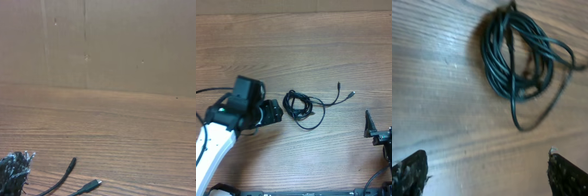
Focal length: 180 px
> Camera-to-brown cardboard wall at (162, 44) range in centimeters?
54 centimeters, roughly.
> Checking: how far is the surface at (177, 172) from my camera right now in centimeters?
Roughly 31 centimeters.
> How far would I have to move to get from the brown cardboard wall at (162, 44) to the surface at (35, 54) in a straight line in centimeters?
About 44 centimeters.
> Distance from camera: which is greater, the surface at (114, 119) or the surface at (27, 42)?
The surface at (27, 42), I'd say.
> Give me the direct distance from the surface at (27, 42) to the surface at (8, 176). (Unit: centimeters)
It comes to 63 centimeters.
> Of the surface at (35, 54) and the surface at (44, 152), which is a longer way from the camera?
It would be the surface at (35, 54).
